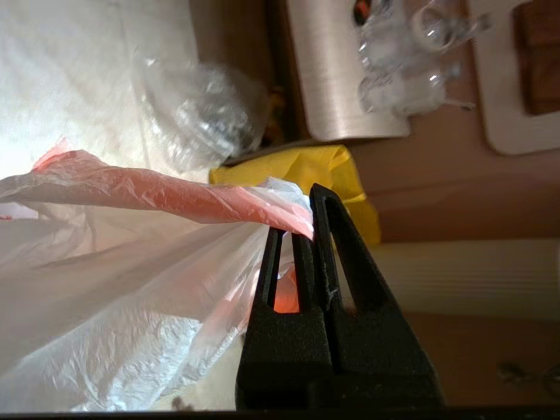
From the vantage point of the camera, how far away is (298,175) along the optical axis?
803mm

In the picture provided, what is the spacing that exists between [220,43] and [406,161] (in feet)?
2.028

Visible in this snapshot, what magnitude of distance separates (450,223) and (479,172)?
0.147m

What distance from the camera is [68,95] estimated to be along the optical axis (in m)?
0.757

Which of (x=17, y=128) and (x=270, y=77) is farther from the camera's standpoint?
(x=270, y=77)

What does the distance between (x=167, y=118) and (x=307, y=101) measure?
34.1cm

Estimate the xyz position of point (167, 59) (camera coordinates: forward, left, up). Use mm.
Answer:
(950, 281, 374)

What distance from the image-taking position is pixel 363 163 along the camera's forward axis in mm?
1090

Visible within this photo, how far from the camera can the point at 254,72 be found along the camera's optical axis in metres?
1.189

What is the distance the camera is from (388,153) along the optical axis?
3.455ft

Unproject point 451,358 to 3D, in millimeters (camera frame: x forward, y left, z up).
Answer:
(950, -419, -365)

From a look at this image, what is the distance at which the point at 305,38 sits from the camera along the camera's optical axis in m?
0.726

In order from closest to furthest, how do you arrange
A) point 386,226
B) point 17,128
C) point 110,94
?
point 17,128, point 110,94, point 386,226

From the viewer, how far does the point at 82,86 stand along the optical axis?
780 millimetres

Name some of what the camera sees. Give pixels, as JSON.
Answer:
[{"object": "milky-white bag", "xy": [51, 280]}]

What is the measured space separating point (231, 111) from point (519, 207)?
713 millimetres

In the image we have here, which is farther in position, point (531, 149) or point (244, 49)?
point (244, 49)

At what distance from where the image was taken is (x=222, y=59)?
109.9cm
